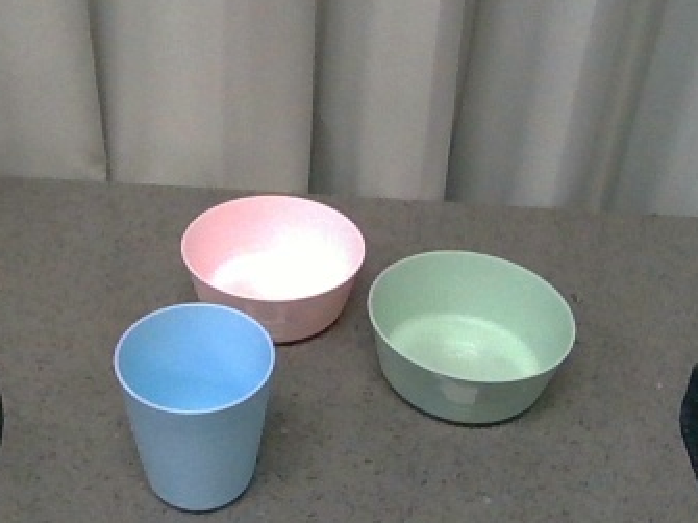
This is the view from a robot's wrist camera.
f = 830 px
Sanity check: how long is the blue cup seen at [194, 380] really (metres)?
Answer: Roughly 0.101 metres.
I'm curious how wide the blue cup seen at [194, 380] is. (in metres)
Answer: Roughly 0.063 metres.
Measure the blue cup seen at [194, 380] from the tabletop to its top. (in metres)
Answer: Roughly 0.082 metres.
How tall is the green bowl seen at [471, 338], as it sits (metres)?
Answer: Roughly 0.047 metres.
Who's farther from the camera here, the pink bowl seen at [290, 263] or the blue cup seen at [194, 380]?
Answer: The pink bowl.
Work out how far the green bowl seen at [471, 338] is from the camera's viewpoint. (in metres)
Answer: Roughly 0.532 metres.
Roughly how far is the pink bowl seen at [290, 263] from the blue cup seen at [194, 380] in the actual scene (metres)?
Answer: Roughly 0.169 metres.
